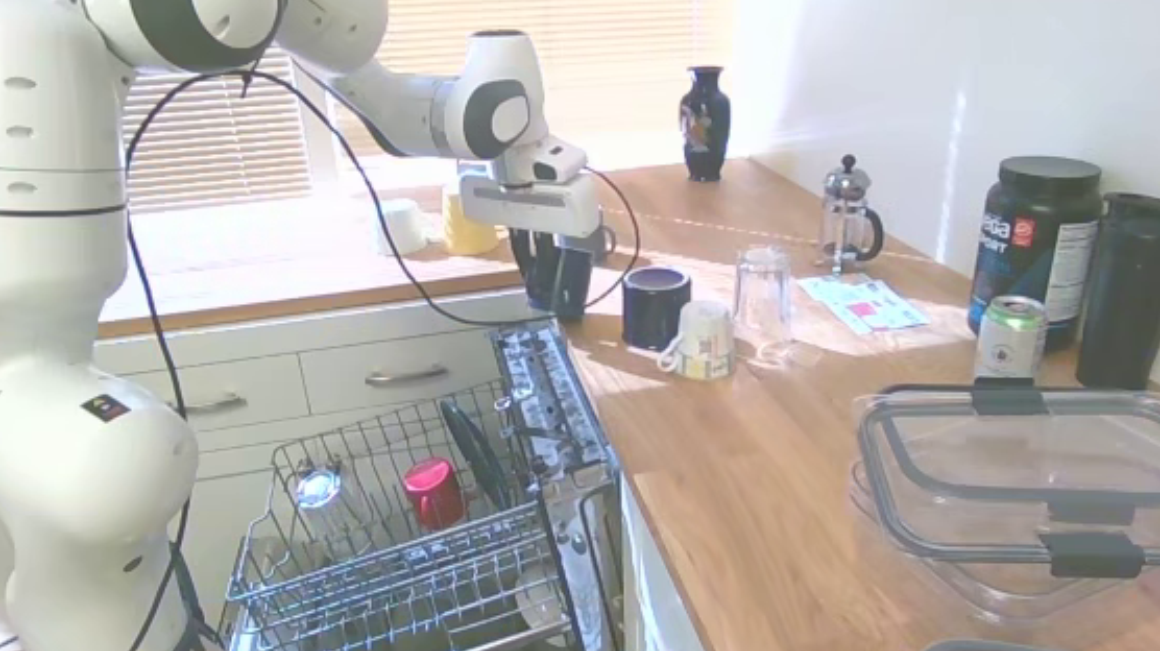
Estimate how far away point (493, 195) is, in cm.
108.2
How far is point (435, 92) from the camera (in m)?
0.915
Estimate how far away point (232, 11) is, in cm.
54.2
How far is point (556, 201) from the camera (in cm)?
103.1
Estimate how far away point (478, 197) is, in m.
1.094
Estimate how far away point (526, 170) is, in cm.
100.4
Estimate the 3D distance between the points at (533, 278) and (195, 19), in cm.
65.0
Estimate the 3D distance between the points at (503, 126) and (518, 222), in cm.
18.4
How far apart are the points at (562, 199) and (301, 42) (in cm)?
39.9
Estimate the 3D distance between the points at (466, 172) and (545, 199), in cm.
12.4
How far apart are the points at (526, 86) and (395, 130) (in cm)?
16.2
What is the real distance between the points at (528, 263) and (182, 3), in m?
0.641
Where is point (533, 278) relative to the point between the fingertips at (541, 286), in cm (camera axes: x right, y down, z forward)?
-1.1, -1.1, -0.9
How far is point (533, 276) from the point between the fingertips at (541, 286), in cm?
2.1
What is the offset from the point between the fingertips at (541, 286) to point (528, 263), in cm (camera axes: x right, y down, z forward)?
-1.6, -3.1, -2.4
